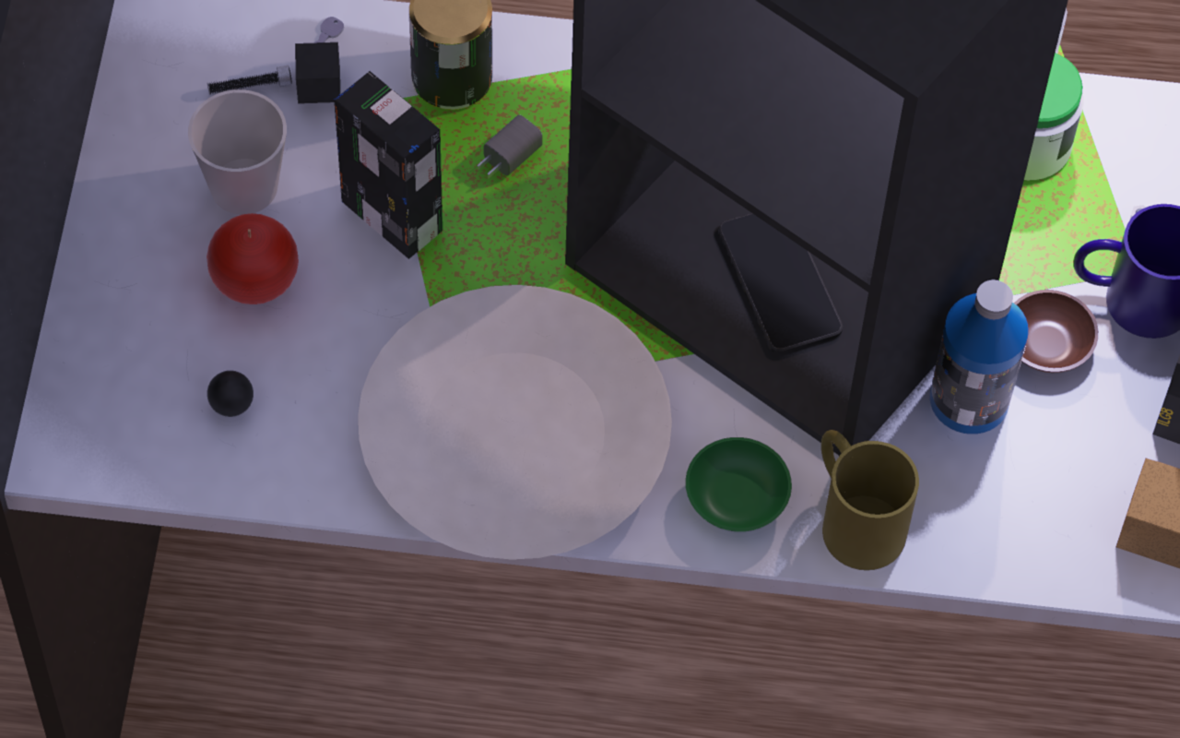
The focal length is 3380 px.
The camera depth at the bolt seen at (253, 80) is 3.1 meters.
The distance between the lens and the box seen at (389, 164) is 2.9 meters.
The straight-line distance between the bolt seen at (253, 80) and the bowl seen at (1057, 330) is 0.8 meters.
Relative to the camera, the spot at pixel (696, 268) sits at a depth of 3.0 meters.
The plug seen at (512, 146) lies at roughly 3.0 meters from the camera.
